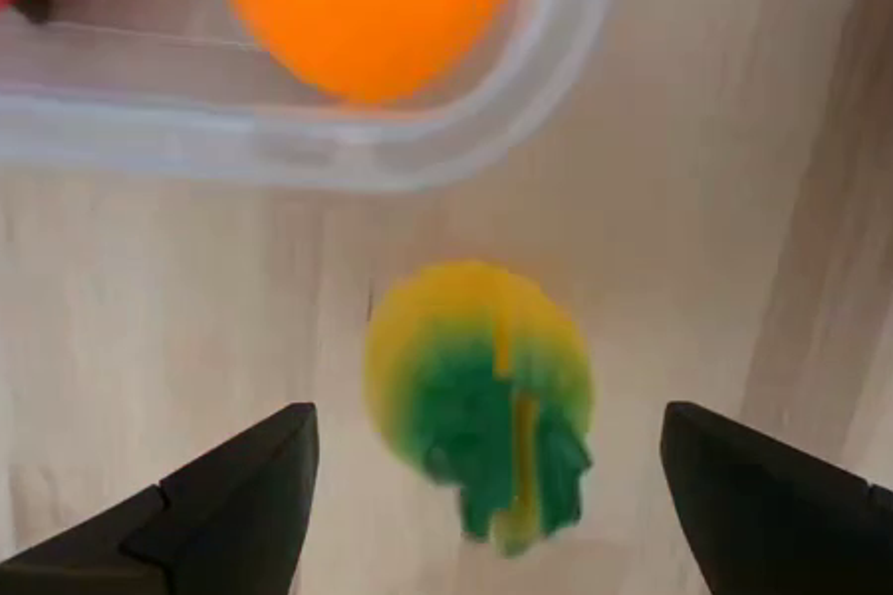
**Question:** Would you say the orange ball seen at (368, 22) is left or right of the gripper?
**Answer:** Left

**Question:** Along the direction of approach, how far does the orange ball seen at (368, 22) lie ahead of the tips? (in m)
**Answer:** Approximately 0.019 m

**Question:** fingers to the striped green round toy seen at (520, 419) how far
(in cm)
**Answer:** Approximately 0.7 cm

